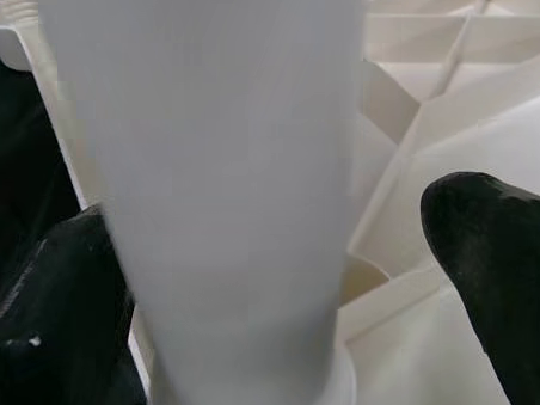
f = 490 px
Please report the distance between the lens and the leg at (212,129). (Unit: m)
Around 0.053 meters.

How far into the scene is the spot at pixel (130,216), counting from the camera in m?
Around 0.063 meters.

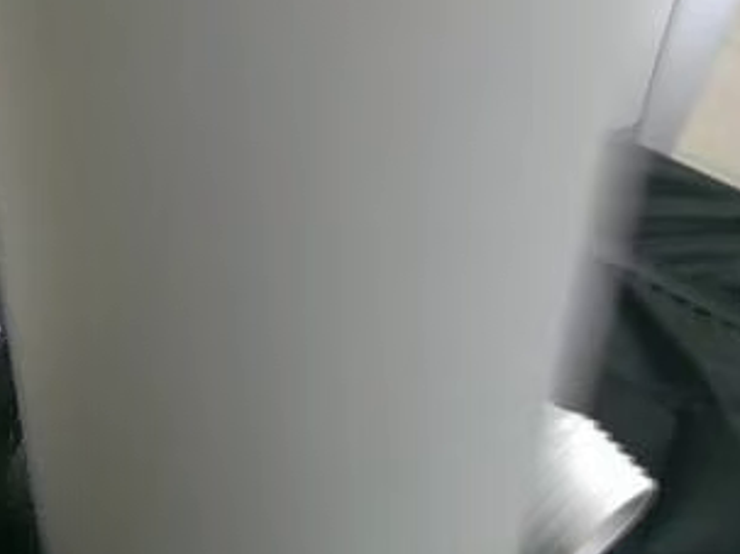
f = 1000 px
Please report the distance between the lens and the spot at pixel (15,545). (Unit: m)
Around 0.067 meters.

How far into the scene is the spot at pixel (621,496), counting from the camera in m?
Around 0.337 meters.

